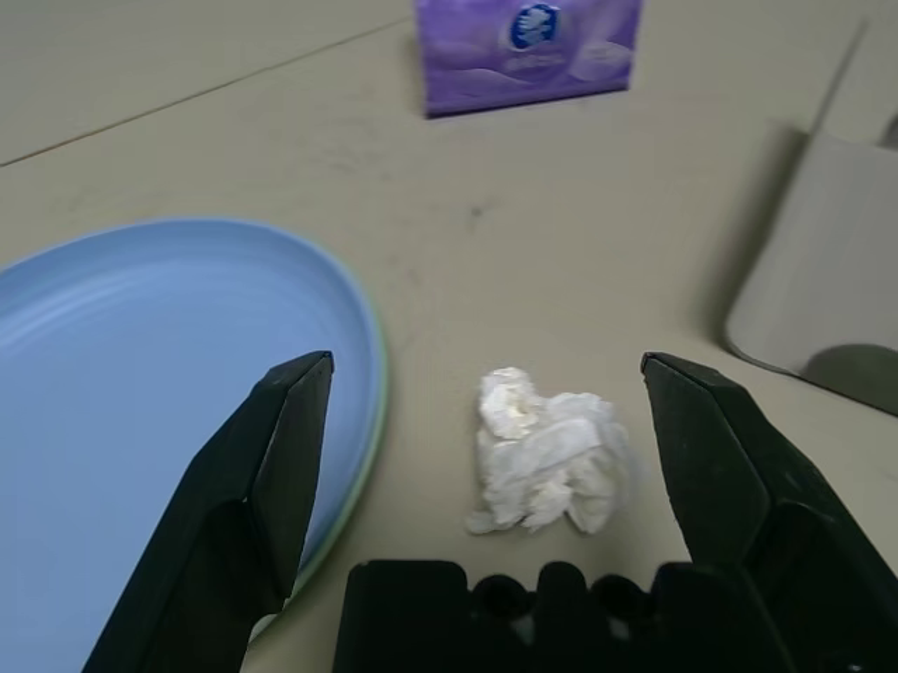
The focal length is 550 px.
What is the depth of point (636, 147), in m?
0.28
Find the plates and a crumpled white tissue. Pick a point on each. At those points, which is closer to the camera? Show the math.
Plates: at (141, 366), depth ≈ 21.1 cm
Crumpled white tissue: at (546, 452), depth ≈ 15.5 cm
Compare the depths: 15.5 < 21.1
Closer: crumpled white tissue
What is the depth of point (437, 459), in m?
0.18
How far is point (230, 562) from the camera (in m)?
0.08
